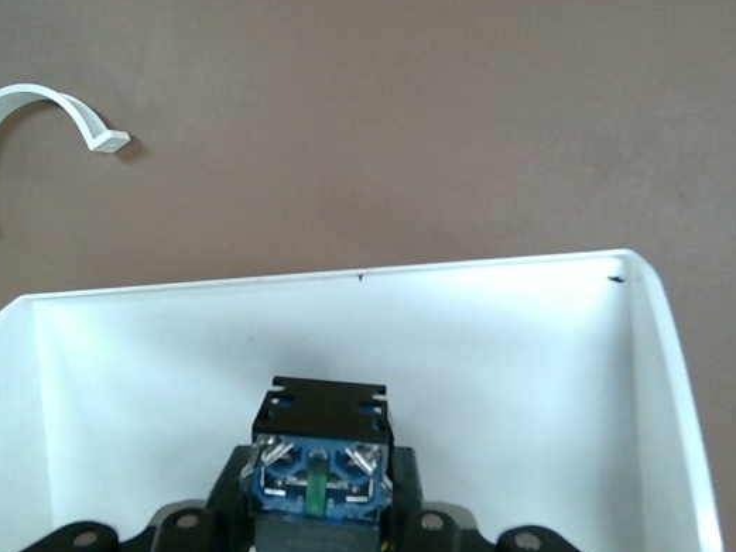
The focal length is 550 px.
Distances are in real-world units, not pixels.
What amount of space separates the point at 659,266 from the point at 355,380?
0.889ft

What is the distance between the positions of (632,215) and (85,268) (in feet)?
1.479

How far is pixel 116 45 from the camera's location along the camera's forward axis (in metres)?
0.469

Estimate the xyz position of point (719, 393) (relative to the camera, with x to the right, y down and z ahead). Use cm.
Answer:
(24.2, 8.1, 37.4)

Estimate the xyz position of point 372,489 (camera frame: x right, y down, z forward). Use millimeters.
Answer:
(1, 52, 131)

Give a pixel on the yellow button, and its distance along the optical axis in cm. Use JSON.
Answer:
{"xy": [317, 475], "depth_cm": 13.2}

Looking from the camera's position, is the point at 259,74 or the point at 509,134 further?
the point at 259,74

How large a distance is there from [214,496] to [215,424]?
3.99 inches

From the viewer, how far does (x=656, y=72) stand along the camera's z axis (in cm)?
37.5

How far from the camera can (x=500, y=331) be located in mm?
197

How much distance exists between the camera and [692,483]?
16.4 cm

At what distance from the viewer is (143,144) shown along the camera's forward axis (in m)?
0.467

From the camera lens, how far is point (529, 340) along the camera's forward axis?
0.197 m

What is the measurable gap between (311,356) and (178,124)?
32.3cm

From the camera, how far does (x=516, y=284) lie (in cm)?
19.4

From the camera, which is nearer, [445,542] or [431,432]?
[445,542]

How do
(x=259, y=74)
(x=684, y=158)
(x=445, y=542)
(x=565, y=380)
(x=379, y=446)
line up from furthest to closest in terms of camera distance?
(x=259, y=74) → (x=684, y=158) → (x=565, y=380) → (x=379, y=446) → (x=445, y=542)

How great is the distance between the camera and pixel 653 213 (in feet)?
1.242
